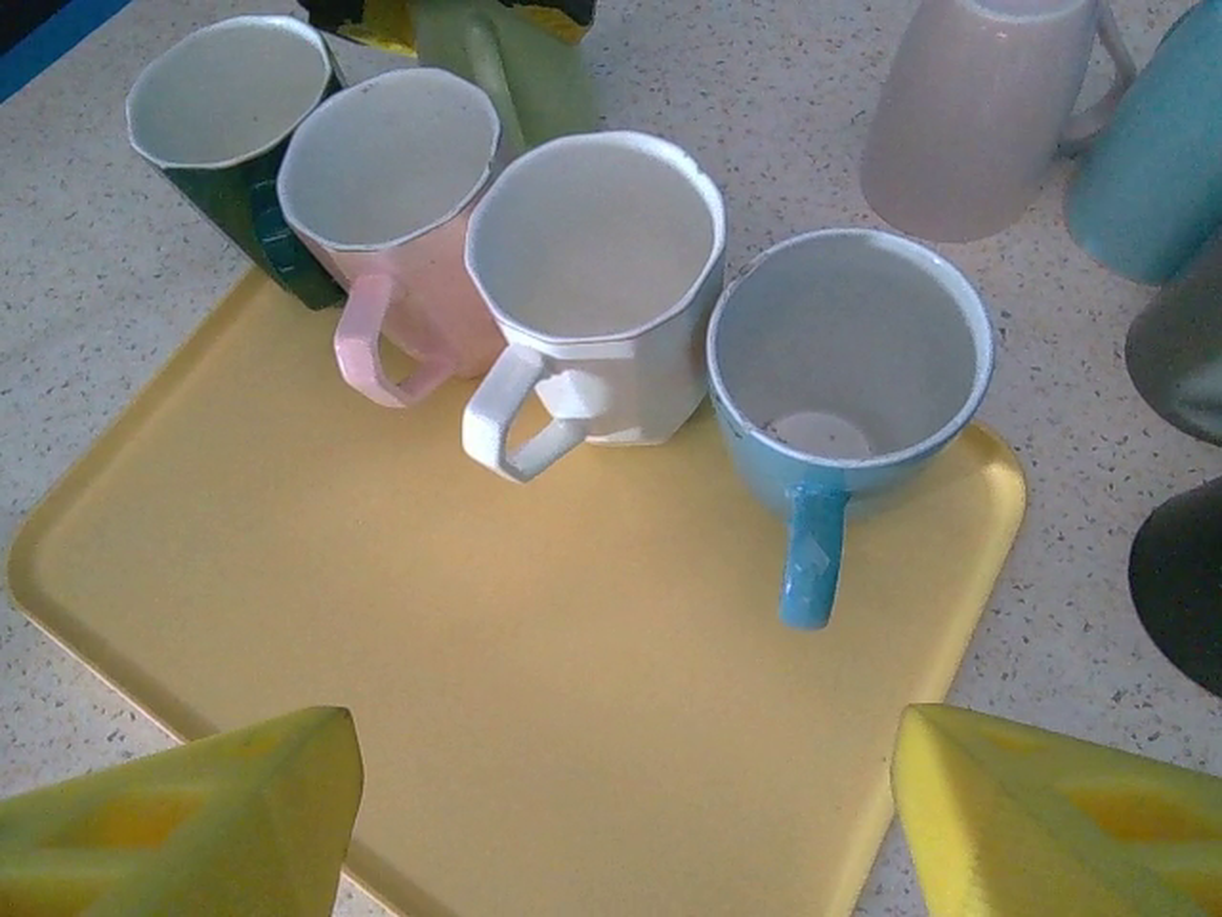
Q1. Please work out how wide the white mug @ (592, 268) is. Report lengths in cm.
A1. 7.0 centimeters

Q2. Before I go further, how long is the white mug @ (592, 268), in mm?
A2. 112 millimeters

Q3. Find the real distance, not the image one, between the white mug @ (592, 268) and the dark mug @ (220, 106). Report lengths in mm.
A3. 177 millimeters

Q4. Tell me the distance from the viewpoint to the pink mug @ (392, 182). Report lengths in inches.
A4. 11.2 inches

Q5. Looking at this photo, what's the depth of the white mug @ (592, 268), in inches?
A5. 10.8 inches

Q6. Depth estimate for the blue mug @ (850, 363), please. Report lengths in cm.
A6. 27.4 centimeters

